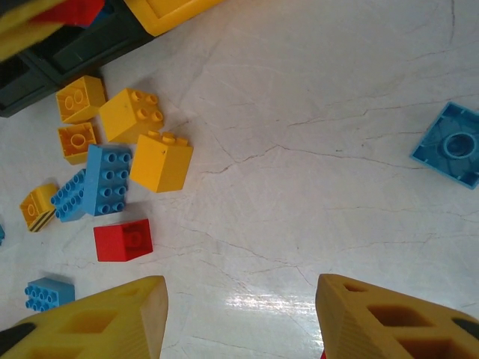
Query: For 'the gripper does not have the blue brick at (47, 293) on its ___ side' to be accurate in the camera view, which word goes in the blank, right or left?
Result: Right
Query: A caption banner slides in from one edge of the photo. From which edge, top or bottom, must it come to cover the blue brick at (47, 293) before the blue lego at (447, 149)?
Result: Bottom
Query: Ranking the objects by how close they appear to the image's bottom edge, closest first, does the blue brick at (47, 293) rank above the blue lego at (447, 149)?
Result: Yes
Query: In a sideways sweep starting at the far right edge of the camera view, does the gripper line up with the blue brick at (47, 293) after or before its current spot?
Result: After
